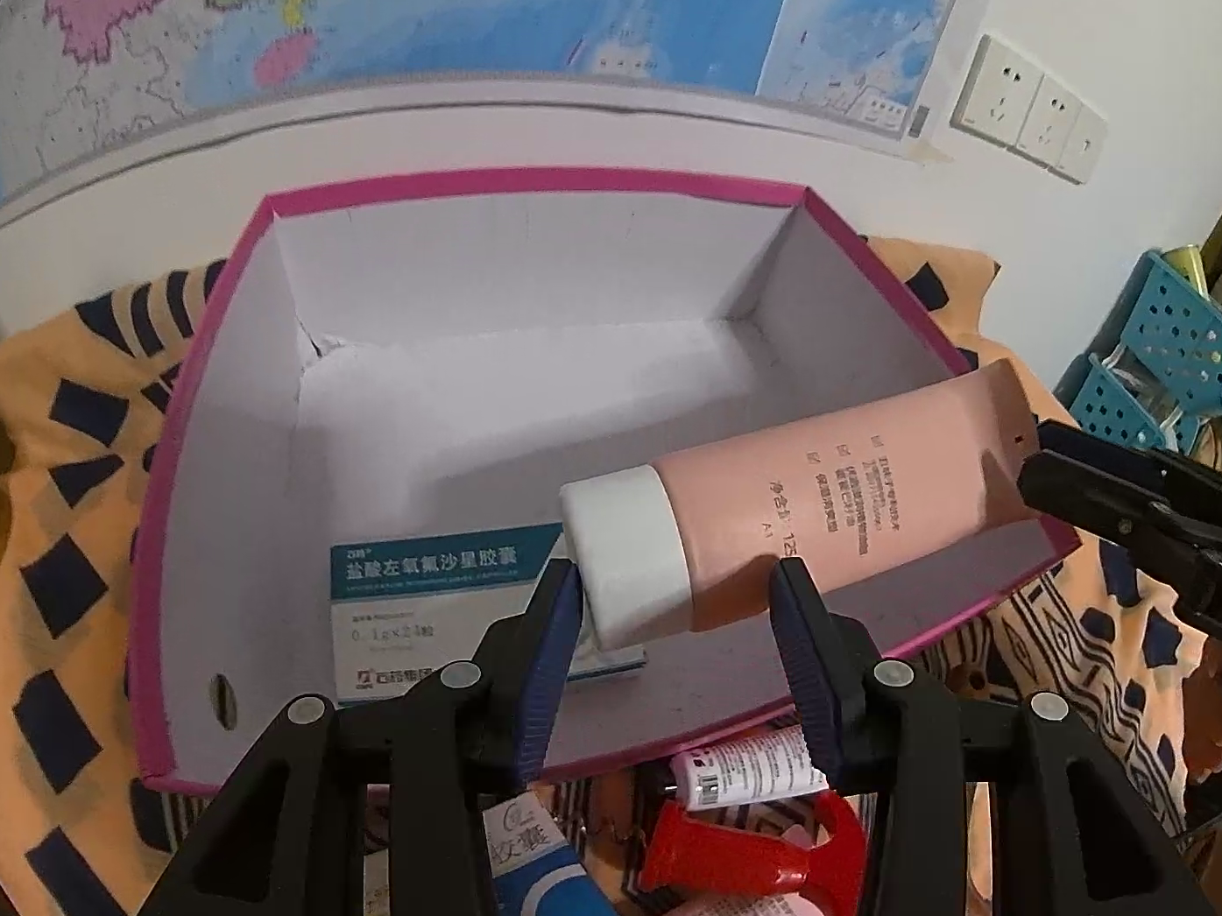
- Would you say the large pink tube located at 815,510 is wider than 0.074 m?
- No.
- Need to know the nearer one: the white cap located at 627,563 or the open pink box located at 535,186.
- The white cap.
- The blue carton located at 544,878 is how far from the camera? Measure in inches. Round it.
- 5 in.
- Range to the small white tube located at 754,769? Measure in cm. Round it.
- 17 cm.
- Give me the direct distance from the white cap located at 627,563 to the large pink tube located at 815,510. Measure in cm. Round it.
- 5 cm.
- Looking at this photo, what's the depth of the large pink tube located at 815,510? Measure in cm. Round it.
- 13 cm.
